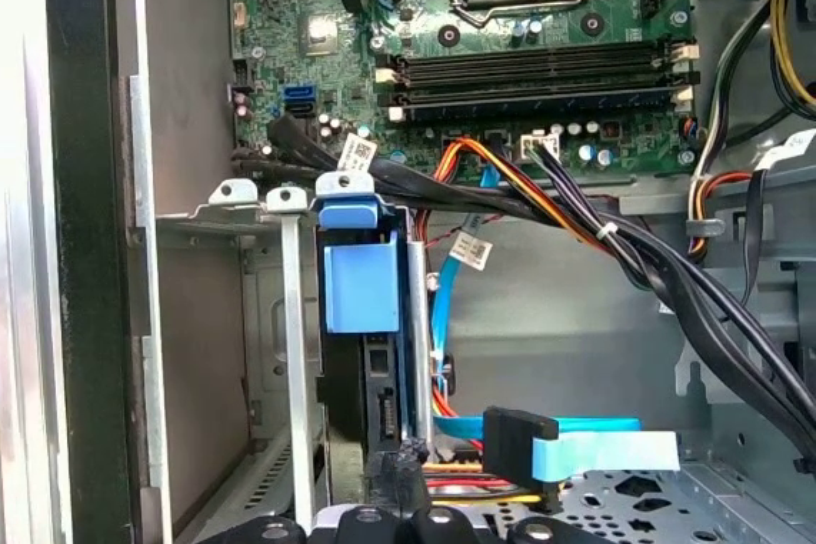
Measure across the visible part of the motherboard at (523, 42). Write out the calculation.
Physical size: about 24.0 cm
Edge pixels: (233, 42), (692, 42)
Size in pixels = 692 - 233 = 459 px
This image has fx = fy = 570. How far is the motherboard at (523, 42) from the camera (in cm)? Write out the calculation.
Depth = focal length * physical size / size in pixels = 570 * 24.0 / 459 = 29.8 cm
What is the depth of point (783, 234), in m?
0.23
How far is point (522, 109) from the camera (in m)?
0.28
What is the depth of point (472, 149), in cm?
27.0
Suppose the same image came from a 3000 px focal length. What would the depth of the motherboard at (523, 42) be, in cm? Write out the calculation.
Depth = focal length * physical size / size in pixels = 3000 * 24.0 / 459 = 156.9 cm
